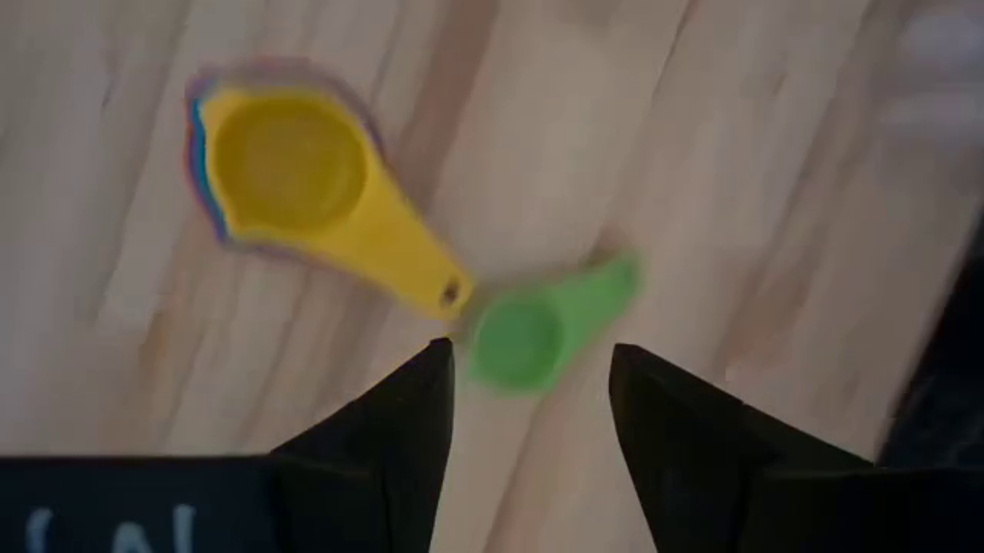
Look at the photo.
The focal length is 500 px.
For an arm entering from the left edge of the camera's view, which of the yellow measuring cup seen at (302,185) or the green cup seen at (541,320) is first in line?
A: the green cup
B: the yellow measuring cup
Answer:
B: the yellow measuring cup
If I nudge the green cup seen at (541,320) away from the yellow measuring cup seen at (302,185), which way does it travel in the photo, right or left?
A: left
B: right
Answer:
B: right
